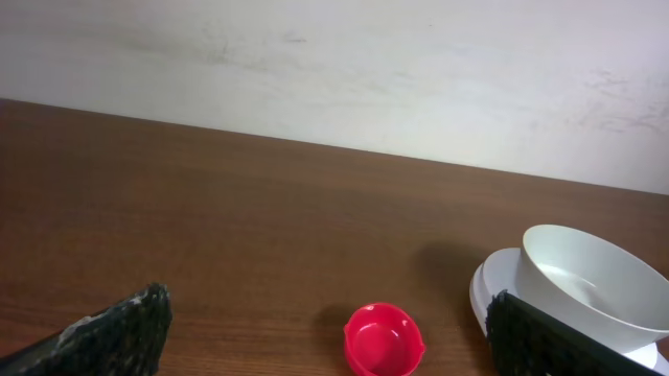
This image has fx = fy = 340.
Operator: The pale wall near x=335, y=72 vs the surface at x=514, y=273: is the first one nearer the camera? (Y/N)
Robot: N
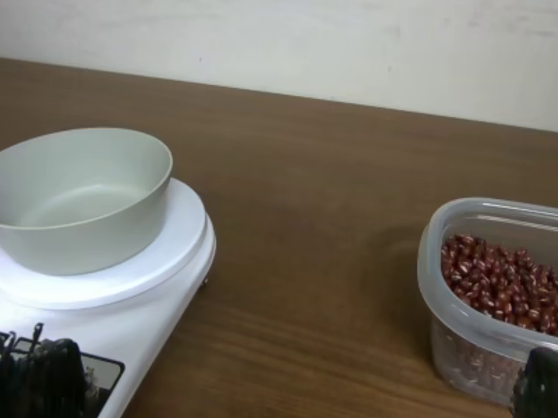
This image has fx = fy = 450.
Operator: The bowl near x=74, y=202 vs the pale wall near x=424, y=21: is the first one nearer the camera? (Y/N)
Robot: Y
